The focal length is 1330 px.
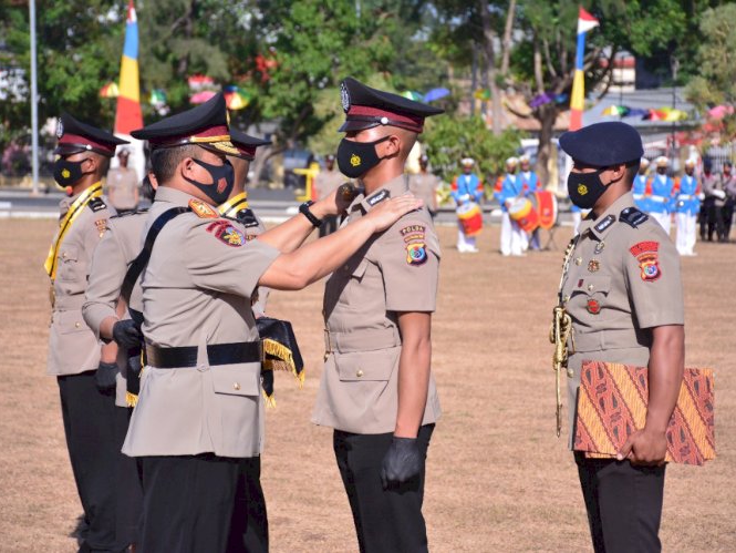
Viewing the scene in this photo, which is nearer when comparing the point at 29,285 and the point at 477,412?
the point at 477,412

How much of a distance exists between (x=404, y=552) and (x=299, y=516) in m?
2.79

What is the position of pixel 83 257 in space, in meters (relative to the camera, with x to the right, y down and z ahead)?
(-1.34, -0.09, 6.29)

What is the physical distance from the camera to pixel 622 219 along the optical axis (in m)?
4.58

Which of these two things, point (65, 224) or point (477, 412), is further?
point (477, 412)

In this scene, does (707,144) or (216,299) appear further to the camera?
(707,144)

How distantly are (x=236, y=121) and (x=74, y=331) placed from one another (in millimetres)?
56188

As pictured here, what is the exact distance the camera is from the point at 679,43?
6376 cm

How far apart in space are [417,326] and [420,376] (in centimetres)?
16

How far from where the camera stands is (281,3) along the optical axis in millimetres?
57671

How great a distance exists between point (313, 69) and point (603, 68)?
16388 mm

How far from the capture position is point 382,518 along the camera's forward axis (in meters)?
4.49

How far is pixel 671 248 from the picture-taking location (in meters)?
4.50

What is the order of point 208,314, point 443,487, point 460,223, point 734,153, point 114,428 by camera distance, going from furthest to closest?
point 734,153
point 460,223
point 443,487
point 114,428
point 208,314

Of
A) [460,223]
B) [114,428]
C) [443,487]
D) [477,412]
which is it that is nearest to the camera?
[114,428]

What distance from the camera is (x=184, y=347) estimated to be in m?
4.31

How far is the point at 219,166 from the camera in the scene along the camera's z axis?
4.50 meters

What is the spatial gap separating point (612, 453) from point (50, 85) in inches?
2084

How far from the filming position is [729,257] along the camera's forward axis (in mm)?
26052

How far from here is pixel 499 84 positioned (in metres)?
57.5

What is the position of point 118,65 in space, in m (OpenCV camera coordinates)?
(-10.25, -8.65, 54.94)

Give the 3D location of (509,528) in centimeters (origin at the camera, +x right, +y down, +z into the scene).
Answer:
(74, 131, 696)

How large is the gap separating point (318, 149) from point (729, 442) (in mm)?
46202
